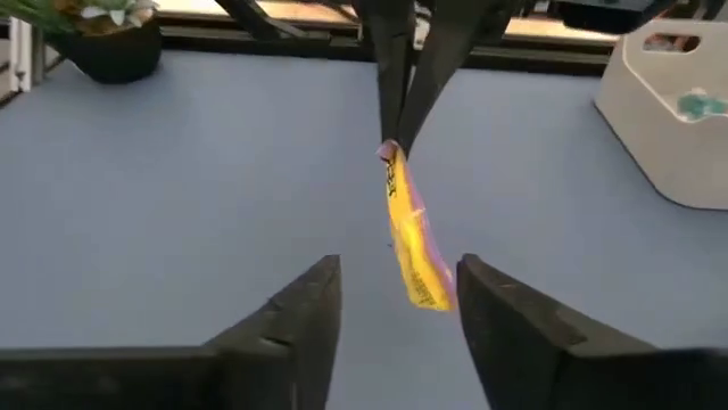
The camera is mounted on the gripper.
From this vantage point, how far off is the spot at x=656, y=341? approximately 0.219 meters
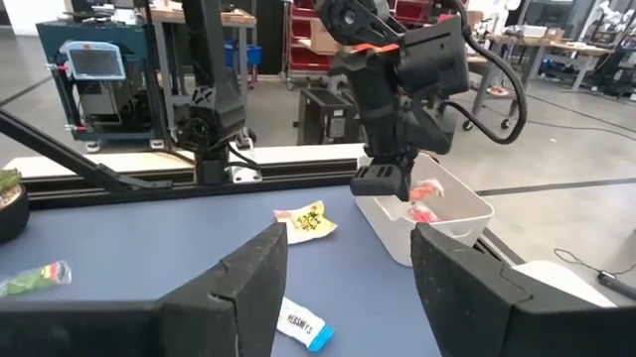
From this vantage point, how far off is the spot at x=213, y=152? approximately 0.514 meters
